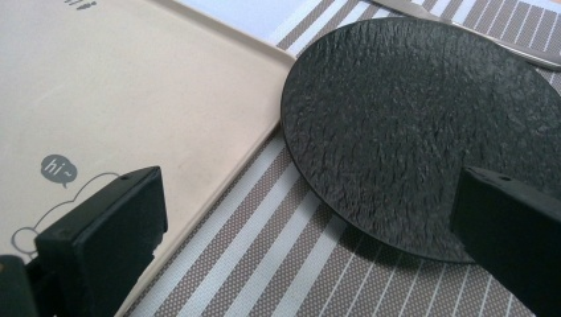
Taking 10 cm as the threshold, is the beige tray located at (125, 99) beyond it from the camera? yes
closer one? pixel (383, 229) / the plate located at (424, 124) Pixel (383, 229) is closest.
How much is the distance from the plate located at (424, 124) to the beige tray located at (125, 99)? Measure in centimeters. No need to be exact. The distance is about 24 cm.
Between pixel (357, 148) and pixel (52, 160), what's the distance? Measure in centimeters. No need to be exact. 23 cm or so.
What's the camera's distance to pixel (396, 64)? Measure in centimeters. No need to be exact. That's 24 cm.
Is the distance from the camera to pixel (193, 70) greater than the distance to pixel (490, 151)? yes
Pixel (396, 64) from pixel (193, 70), distance? Measure in centimeters. No need to be exact. Estimated: 18 cm.
